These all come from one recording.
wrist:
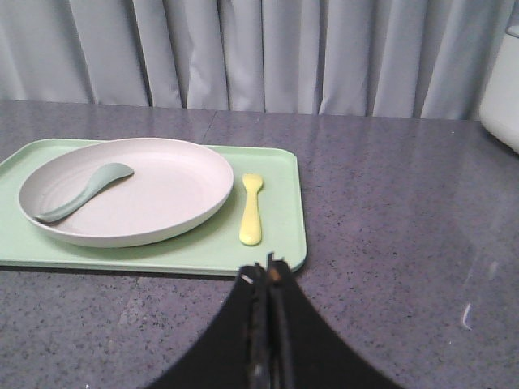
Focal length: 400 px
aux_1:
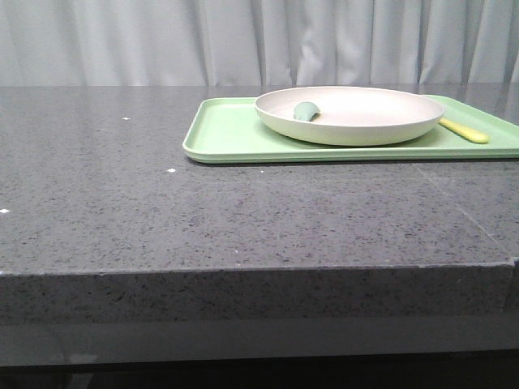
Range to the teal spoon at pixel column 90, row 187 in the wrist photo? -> 45.8 cm
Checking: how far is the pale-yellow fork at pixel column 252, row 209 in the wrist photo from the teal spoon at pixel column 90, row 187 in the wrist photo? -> 18.7 cm
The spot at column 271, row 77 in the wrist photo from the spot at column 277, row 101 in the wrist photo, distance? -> 4.7 cm
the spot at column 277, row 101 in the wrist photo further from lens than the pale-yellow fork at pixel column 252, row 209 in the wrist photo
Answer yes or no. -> Yes
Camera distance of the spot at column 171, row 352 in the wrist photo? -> 28.3 cm
